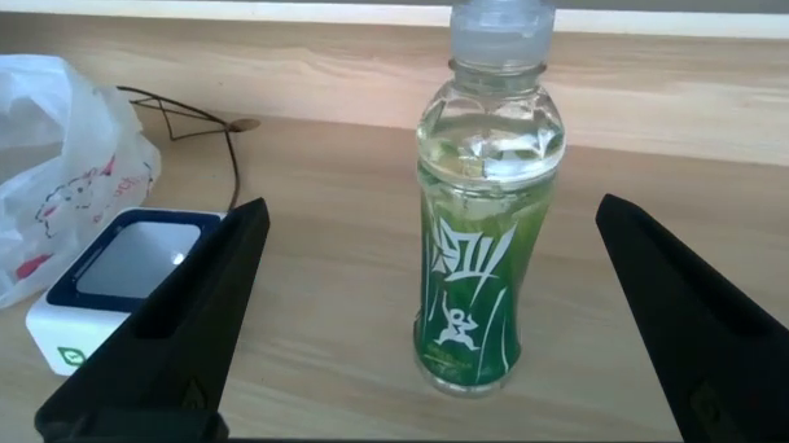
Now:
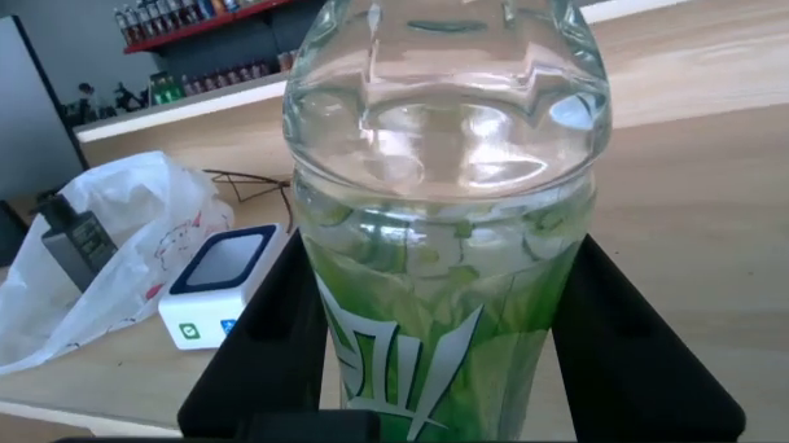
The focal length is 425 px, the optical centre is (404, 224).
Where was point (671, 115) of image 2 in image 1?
[694, 153]
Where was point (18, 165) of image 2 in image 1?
out of view
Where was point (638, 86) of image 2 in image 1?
[671, 112]
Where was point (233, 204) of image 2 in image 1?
[163, 145]
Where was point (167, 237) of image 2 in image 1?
[58, 192]
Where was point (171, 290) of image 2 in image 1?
[51, 295]
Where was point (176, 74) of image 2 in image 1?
out of view
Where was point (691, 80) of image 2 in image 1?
[728, 120]
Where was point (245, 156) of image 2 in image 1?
[185, 79]
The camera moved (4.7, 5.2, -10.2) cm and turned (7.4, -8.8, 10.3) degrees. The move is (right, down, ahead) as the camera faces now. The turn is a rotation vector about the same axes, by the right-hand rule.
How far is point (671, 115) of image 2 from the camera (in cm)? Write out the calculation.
In image 1: (694, 153)
Lens distortion: small
Without the rotation = (694, 153) rotated by (-7.4, 8.8, -10.3) degrees = (778, 141)
Shift in x = 778 - 671 = 107 px
Pixels from centre = 778 - 404 = 374 px
Depth = (focal length * move right - pixels from centre * move ahead) / shift = (425 * 4.7 - 374 * (-10.2)) / 107 = (1997.5 - (-3814.8)) / 107 = 5812.3 / 107 = 54.3 cm
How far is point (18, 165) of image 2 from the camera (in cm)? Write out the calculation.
In image 1: out of view, so can't triangulate
Estimated depth ~ 81.9 cm
